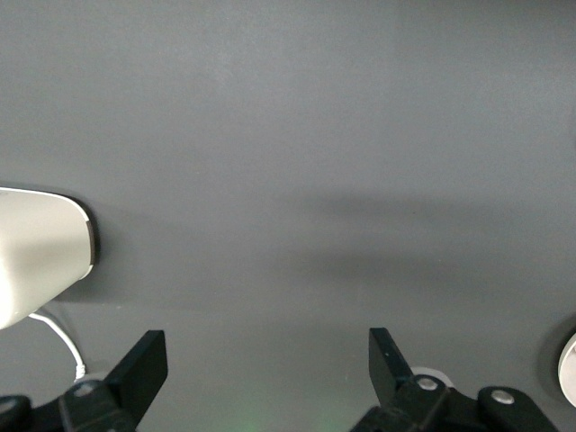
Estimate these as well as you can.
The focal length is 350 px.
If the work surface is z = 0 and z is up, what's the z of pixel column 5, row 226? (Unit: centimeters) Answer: around 12.6 cm
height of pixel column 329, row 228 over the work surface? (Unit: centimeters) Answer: around 0.0 cm
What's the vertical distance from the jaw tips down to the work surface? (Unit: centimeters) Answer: around 33.8 cm
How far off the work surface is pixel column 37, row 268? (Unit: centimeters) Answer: around 12.0 cm
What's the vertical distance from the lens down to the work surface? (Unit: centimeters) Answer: around 47.5 cm
